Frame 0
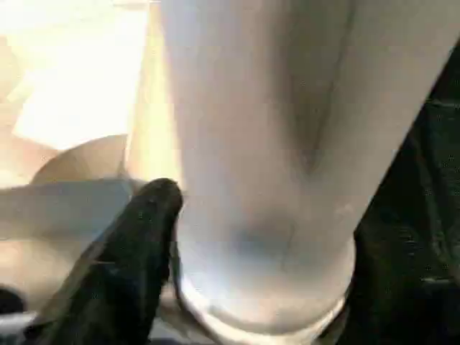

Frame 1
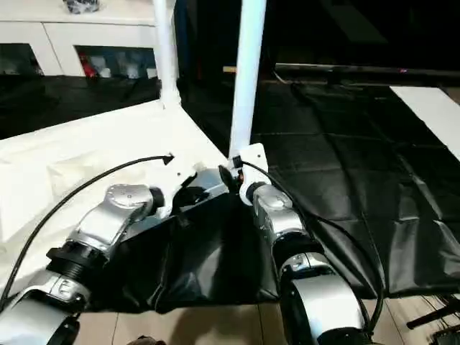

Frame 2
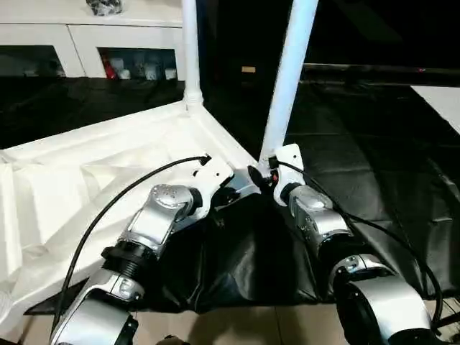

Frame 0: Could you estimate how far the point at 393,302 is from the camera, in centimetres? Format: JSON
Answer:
{"estimate_cm": 6.4}
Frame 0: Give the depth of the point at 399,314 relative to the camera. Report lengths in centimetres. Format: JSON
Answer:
{"estimate_cm": 6.3}
